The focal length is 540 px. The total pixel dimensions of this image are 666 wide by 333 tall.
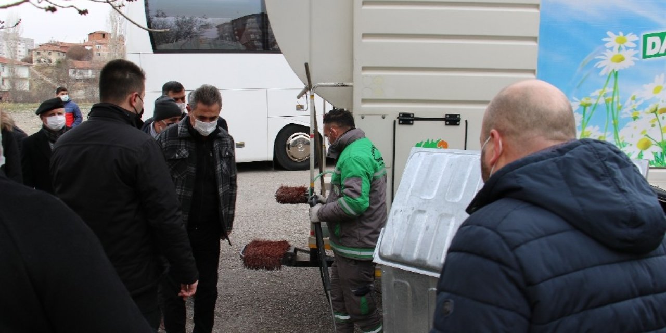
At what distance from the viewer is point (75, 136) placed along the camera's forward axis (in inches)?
104

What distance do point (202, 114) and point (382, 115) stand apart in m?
1.23

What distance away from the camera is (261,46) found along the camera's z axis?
35.4ft

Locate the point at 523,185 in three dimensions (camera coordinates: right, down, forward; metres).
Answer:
(0.43, 0.04, 1.21)

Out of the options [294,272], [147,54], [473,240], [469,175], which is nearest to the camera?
[473,240]

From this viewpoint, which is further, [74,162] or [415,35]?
[415,35]

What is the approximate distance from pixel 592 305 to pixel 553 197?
0.24 m

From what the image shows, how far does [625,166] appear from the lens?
1.25 m

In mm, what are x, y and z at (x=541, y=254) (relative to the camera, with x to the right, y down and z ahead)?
(441, 185, 1142)

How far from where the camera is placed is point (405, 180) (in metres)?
2.63

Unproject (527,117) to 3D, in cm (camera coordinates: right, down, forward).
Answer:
(47, -12, 132)

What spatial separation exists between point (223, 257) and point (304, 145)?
5.45 meters

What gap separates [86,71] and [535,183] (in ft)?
56.4

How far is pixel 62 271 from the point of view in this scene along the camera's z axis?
3.61 feet

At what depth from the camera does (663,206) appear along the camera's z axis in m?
2.59

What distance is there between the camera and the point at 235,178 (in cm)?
393

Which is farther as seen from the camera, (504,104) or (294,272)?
(294,272)

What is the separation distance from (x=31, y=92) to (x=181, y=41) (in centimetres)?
960

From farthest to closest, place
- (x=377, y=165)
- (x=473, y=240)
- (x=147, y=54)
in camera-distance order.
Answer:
(x=147, y=54), (x=377, y=165), (x=473, y=240)

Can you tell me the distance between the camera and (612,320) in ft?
3.81

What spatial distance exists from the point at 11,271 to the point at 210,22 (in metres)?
9.98

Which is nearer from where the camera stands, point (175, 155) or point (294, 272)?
point (175, 155)

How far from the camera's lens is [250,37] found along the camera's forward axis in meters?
10.7
